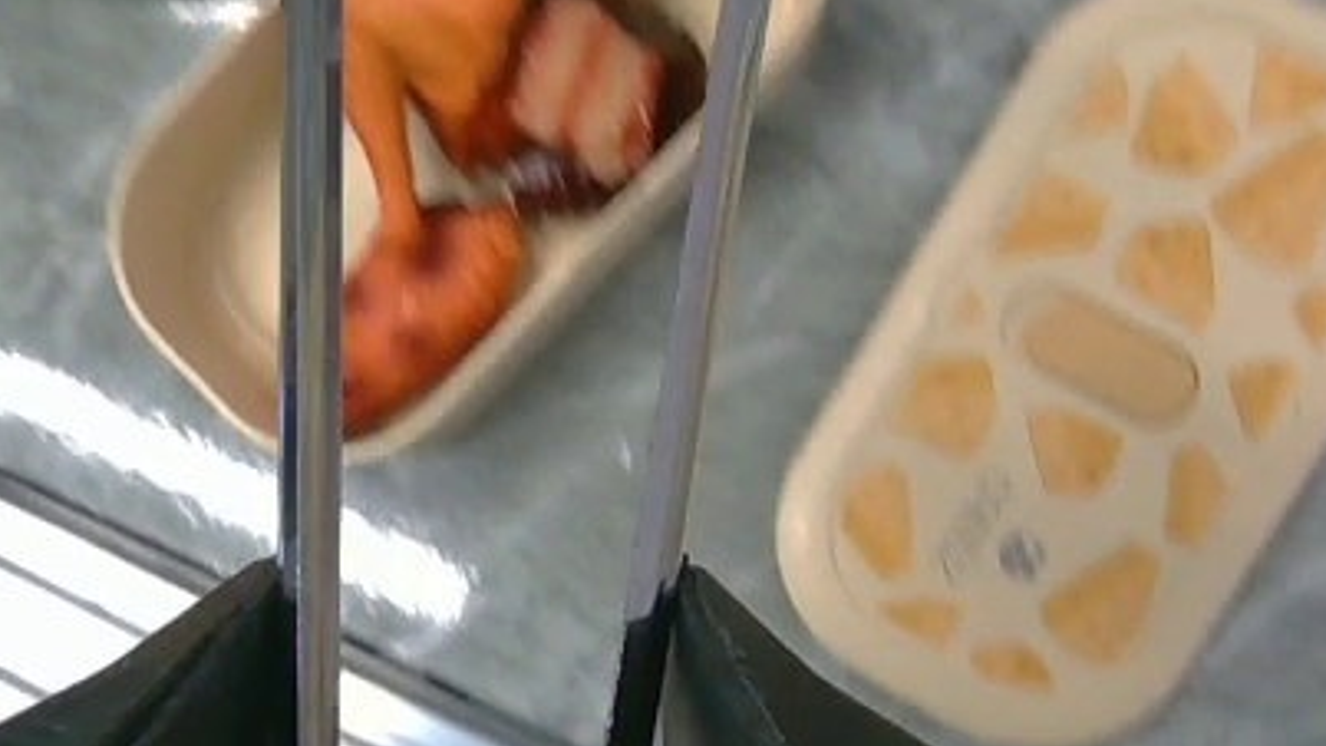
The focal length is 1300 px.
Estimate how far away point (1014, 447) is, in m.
0.310
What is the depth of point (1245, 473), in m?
0.300
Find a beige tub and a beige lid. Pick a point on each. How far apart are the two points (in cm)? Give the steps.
Beige tub: at (212, 196), depth ≈ 34.4 cm
Beige lid: at (1123, 344), depth ≈ 30.5 cm
Offset across the image ≈ 22.8 cm
Depth offset = 34.4 - 30.5 = 3.9 cm
Total distance = √(offset across the image² + depth offset²) = √(22.8² + 3.9²) = 23.1 cm
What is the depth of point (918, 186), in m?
0.324
